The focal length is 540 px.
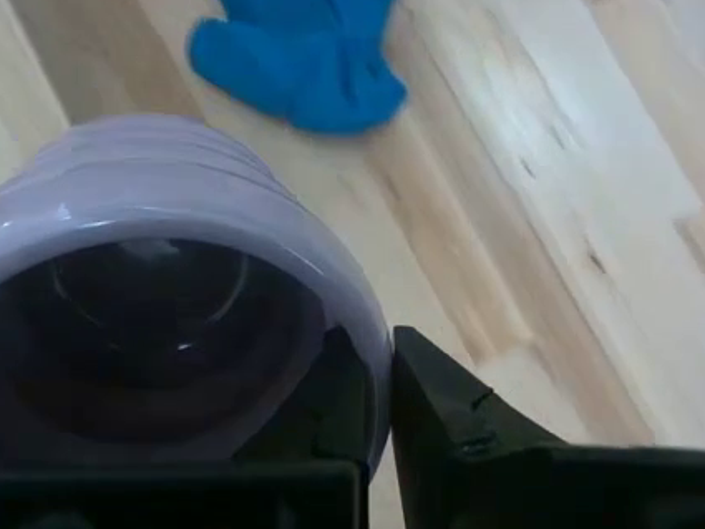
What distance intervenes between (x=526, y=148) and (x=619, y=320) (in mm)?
130

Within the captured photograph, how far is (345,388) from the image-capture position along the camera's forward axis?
0.078 metres

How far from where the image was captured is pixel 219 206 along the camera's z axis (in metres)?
0.078

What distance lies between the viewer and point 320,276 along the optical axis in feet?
0.275

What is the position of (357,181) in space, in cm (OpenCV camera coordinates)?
(0.3, -6.0, 38.9)

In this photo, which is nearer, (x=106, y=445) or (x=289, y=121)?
(x=106, y=445)

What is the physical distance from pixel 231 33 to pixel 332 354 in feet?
1.079

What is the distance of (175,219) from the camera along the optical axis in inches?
2.92

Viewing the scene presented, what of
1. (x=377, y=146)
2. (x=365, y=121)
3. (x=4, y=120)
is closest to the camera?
(x=4, y=120)

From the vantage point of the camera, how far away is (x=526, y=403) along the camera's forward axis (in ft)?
1.254

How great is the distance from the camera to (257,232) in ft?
0.257

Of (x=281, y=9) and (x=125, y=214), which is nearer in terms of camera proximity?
(x=125, y=214)

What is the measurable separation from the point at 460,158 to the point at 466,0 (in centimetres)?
10.7

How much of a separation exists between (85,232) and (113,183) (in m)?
0.010

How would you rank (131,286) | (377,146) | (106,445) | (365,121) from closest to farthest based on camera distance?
(106,445) → (131,286) → (365,121) → (377,146)

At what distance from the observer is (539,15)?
36.4 centimetres

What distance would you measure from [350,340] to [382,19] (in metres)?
0.312

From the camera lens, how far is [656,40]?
356mm

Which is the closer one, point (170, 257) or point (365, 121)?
point (170, 257)

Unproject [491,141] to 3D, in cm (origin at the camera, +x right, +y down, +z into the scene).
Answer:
(9.4, -8.4, 37.4)

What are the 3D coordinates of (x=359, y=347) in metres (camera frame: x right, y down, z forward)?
(0.001, 0.014, 0.092)

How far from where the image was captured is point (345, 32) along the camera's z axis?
34.0 centimetres

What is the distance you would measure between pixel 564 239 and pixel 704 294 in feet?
0.301
